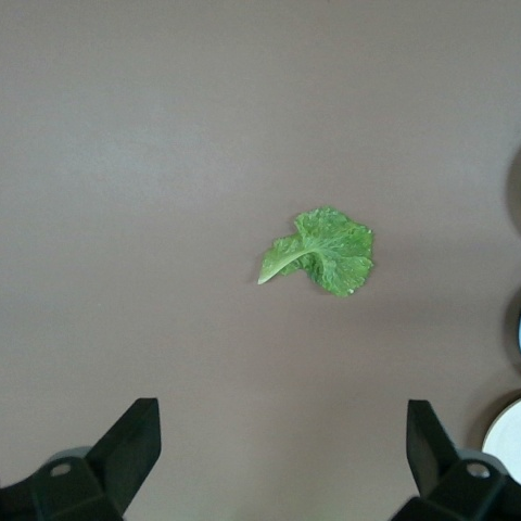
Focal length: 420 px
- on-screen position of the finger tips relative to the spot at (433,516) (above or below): above
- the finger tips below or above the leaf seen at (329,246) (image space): below
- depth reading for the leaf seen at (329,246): 597 mm
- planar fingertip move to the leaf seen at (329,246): right: 38 mm, up: 50 mm
